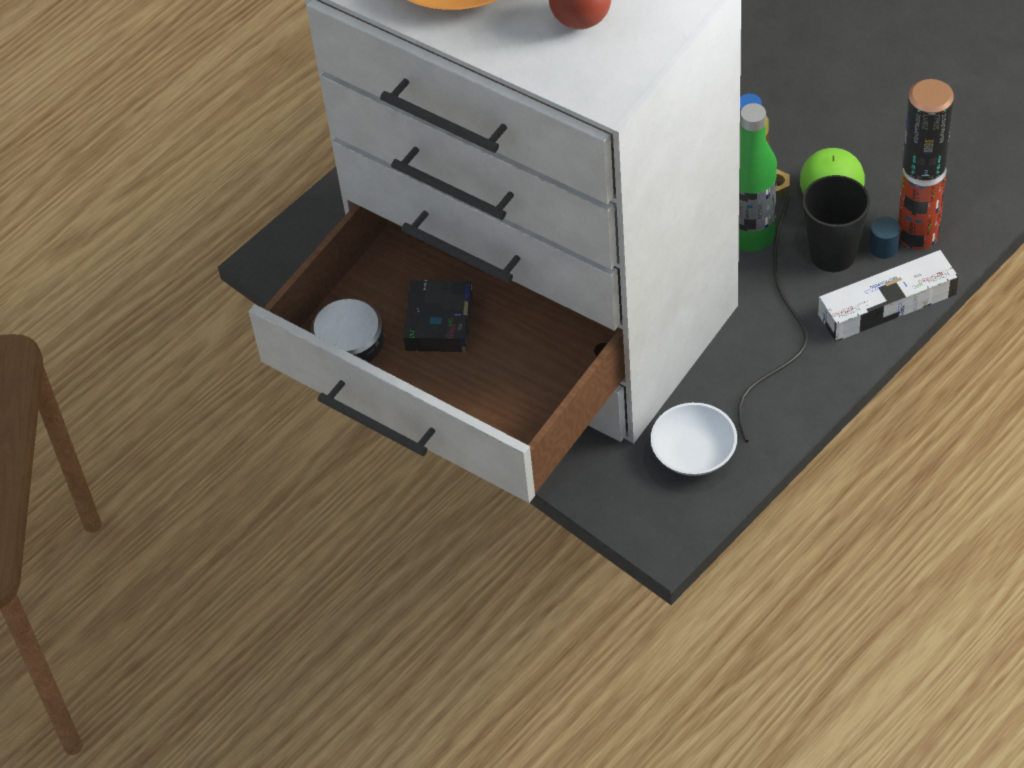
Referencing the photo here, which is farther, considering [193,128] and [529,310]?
[193,128]

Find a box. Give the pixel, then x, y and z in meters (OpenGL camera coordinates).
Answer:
(887, 295), at (0.463, 0.109, -3.112)

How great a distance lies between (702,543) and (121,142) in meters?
1.74

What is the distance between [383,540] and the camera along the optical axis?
3.83 metres

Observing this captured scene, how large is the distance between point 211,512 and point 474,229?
3.746 feet

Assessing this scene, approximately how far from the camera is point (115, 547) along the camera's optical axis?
12.631ft

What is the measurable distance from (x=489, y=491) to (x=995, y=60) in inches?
40.54

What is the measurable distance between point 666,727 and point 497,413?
0.84 m

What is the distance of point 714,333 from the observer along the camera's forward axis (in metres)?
3.13

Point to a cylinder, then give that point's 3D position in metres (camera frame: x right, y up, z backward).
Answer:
(884,237), at (0.467, 0.184, -3.161)

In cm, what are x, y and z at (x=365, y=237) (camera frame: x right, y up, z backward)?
(-17.9, 17.9, -308.2)

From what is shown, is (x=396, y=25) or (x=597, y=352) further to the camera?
(x=597, y=352)

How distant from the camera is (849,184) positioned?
3.14 meters

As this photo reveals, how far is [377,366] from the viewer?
3.00m

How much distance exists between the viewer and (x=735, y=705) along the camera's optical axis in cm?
362.3

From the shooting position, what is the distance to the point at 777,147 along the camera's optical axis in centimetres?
331.3

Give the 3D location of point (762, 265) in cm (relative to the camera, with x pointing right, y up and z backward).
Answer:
(31.8, 15.0, -320.1)

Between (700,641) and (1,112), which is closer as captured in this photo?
(700,641)

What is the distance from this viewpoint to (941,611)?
3690 mm
